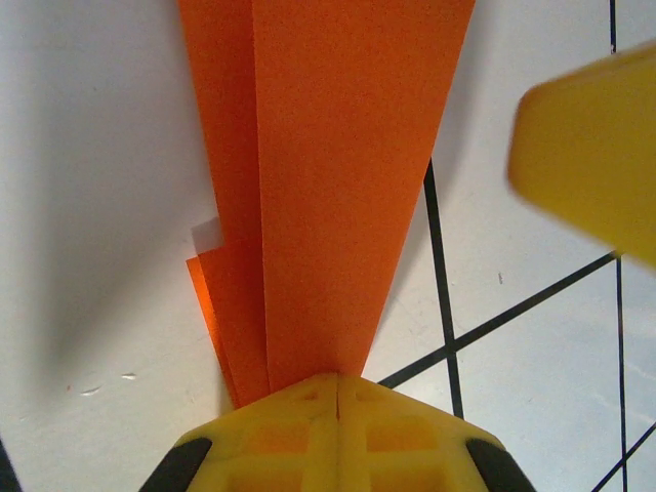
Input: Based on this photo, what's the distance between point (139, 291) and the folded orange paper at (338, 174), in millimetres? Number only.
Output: 43
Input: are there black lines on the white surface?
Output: yes, several black lines cross it on the right side.
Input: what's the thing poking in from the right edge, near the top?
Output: it's a blurry, smooth yellow object with rounded corners.
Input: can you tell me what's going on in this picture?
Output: a yellow gripper at the bottom is up against a folded piece of orange material over a white surface with black lines, and a blurry yellow object sticks in from the right.
